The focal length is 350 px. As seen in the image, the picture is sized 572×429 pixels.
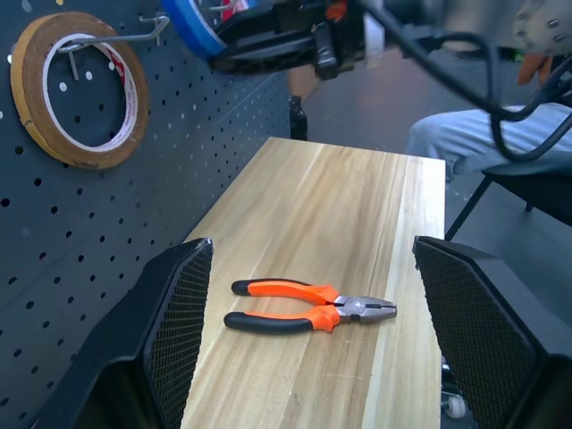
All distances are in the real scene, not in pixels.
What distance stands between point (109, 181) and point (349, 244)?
0.250 m

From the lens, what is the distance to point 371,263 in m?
0.376

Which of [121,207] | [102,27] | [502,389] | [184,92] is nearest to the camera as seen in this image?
[502,389]

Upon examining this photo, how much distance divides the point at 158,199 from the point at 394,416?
0.920ft

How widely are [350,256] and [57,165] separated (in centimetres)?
28.0

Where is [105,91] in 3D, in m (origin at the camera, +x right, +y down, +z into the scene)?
(-0.134, -0.093, 0.260)

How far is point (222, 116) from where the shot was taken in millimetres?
438

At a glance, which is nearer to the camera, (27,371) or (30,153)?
(30,153)

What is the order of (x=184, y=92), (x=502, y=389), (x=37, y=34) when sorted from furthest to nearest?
(x=184, y=92) → (x=37, y=34) → (x=502, y=389)

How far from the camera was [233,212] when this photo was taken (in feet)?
1.492

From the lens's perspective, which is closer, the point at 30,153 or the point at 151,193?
the point at 30,153

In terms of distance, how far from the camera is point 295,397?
0.893ft

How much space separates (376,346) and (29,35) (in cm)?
32.6

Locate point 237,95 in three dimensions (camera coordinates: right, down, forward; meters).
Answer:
(-0.065, -0.160, 0.464)

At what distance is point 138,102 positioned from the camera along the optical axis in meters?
0.277

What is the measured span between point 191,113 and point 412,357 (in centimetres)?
31.6

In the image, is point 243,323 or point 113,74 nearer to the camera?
point 113,74

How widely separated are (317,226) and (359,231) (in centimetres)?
5.0

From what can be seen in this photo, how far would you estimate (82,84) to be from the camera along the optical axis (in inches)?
9.47

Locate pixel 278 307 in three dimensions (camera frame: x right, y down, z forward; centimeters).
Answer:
(-0.8, 8.7, 33.9)

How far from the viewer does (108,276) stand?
0.310m

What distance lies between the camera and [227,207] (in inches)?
18.18

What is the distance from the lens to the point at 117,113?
275 millimetres
